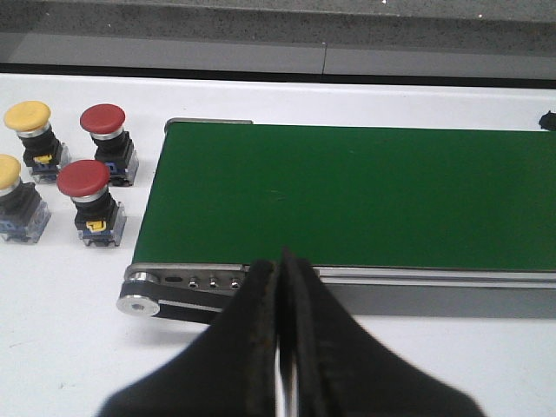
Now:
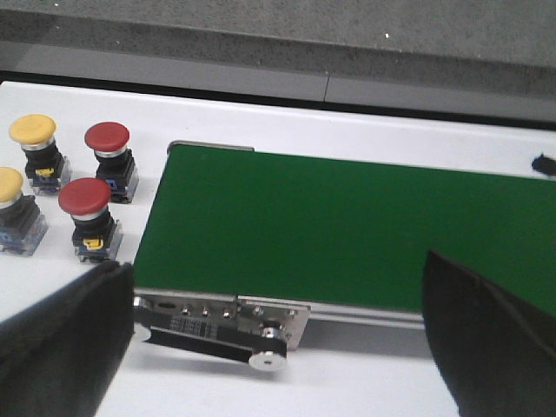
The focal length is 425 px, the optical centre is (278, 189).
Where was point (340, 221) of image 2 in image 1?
[346, 188]
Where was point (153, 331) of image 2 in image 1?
[161, 305]
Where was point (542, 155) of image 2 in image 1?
[549, 112]
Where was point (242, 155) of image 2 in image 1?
[241, 129]
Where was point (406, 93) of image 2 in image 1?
[406, 59]
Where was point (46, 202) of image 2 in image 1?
[47, 190]
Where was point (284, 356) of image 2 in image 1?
hidden
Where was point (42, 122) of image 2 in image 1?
[36, 109]
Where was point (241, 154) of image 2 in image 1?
[240, 127]
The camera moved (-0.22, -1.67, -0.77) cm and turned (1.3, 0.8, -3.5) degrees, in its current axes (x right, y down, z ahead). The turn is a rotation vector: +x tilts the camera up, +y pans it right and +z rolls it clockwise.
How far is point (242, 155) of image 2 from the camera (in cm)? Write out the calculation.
Match in image 1: (241, 129)
Lens distortion: small
Corrected for the turn = (241, 129) rotated by (-1.3, -0.8, 3.5) degrees = (239, 136)
Shift in y = 136 - 155 = -19 px
Pixels from centre = 136 - 189 = -53 px
Depth = (focal length * move down - pixels from centre * move ahead) / shift = (425 * (-1.67) - (-53) * (-0.77)) / (-19) = (-709.75 - 40.81) / (-19) = -750.56 / (-19) = 39.5 cm
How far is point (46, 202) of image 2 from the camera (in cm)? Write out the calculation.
Match in image 1: (47, 190)
Lens distortion: small
Corrected for the turn = (47, 190) rotated by (-1.3, -0.8, 3.5) degrees = (39, 185)
Shift in y = 185 - 202 = -17 px
Pixels from centre = 185 - 189 = -4 px
Depth = (focal length * move down - pixels from centre * move ahead) / shift = (425 * (-1.67) - (-4) * (-0.77)) / (-17) = (-709.75 - 3.08) / (-17) = -712.83 / (-17) = 41.9 cm
